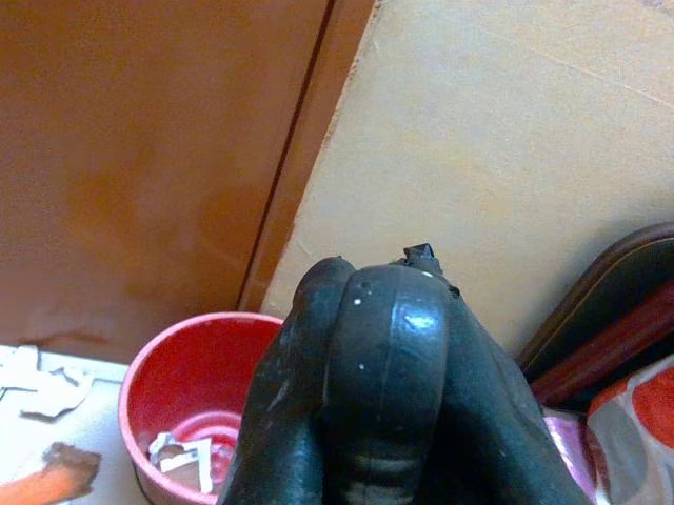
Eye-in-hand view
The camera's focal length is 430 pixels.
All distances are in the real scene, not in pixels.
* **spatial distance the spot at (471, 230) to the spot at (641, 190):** 8.5 in
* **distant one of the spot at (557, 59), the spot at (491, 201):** the spot at (491, 201)
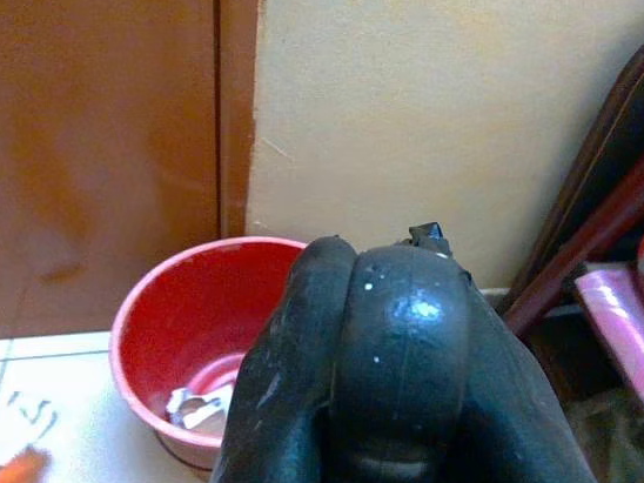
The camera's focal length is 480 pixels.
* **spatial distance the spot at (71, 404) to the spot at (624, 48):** 35.3 in
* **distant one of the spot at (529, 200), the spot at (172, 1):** the spot at (529, 200)
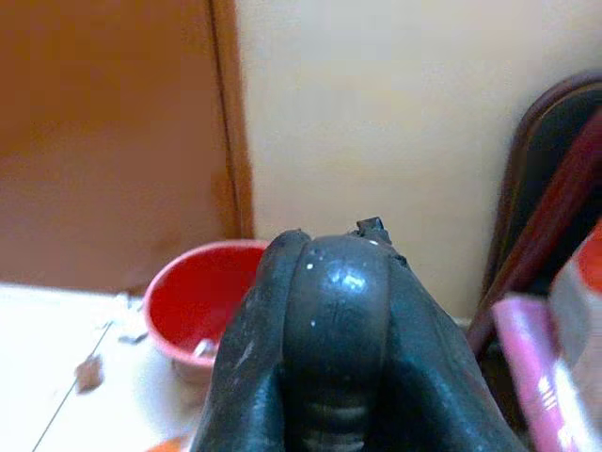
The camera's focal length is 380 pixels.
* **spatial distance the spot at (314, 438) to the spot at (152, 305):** 26.7 in
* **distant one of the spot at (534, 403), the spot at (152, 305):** the spot at (152, 305)
